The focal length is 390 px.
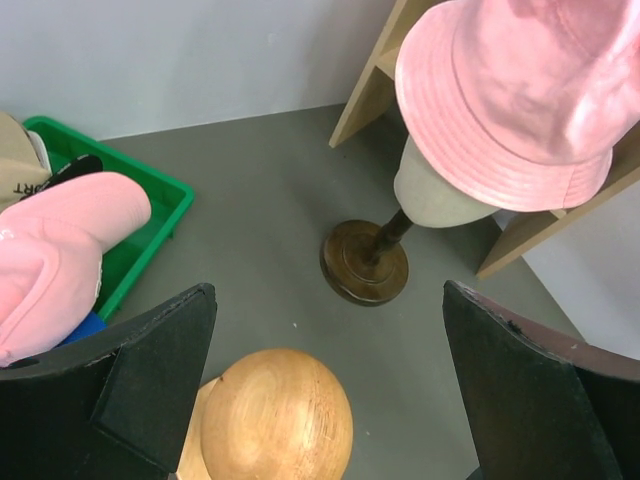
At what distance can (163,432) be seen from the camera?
0.103 metres

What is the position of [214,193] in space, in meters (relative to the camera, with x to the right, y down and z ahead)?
(-0.182, -0.078, 0.644)

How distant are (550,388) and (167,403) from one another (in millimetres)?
94

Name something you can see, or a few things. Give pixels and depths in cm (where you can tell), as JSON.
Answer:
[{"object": "green tray", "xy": [149, 190]}, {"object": "pink bucket hat", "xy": [519, 100], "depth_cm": 29.2}, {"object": "round-topped wooden knob stand", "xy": [275, 415], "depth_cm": 28.8}, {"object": "pink cap", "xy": [55, 251], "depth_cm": 36.1}]

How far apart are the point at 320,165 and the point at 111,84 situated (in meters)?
0.365

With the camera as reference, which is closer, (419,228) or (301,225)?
(301,225)

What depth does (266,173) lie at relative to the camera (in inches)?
27.57

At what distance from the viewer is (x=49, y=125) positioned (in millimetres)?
538

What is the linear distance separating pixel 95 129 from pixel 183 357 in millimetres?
618

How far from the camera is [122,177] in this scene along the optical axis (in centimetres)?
44.7

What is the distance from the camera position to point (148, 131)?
0.660m

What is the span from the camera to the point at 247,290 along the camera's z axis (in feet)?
1.901

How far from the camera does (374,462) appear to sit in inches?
20.43

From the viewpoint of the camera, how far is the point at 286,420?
28.7cm

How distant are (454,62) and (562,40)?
0.079 meters

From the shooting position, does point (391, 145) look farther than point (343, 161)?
Yes

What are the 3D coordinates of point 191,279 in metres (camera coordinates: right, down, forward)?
(-0.191, 0.055, 0.557)

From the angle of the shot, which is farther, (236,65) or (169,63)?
(236,65)
